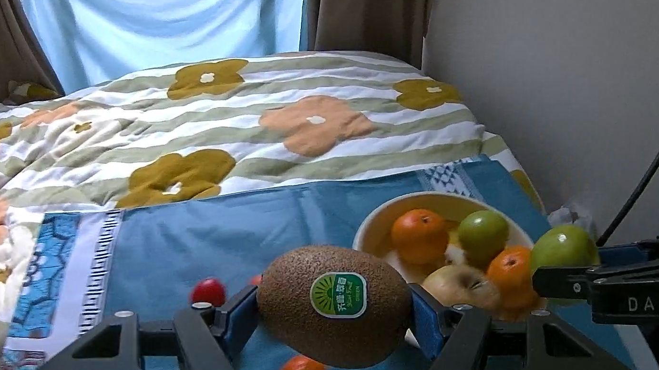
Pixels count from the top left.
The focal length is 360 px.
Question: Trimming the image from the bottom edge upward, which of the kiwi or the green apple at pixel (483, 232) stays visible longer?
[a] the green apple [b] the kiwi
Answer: a

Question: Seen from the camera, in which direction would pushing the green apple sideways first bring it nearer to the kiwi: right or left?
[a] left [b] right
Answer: a

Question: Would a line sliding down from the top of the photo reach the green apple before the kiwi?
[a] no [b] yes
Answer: b

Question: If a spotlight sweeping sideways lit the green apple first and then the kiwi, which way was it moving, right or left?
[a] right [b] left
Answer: b

